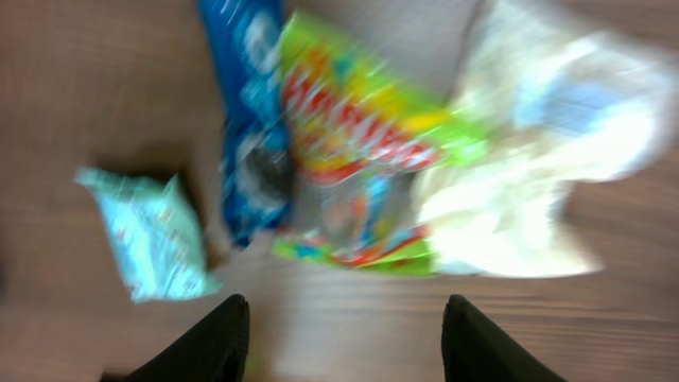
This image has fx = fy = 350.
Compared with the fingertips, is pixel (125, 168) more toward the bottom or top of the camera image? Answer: top
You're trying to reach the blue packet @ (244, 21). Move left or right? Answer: left
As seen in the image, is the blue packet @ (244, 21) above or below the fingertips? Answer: above
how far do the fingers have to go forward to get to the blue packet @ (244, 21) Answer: roughly 14.8 cm
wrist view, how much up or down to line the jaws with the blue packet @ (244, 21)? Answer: up 7.4 cm
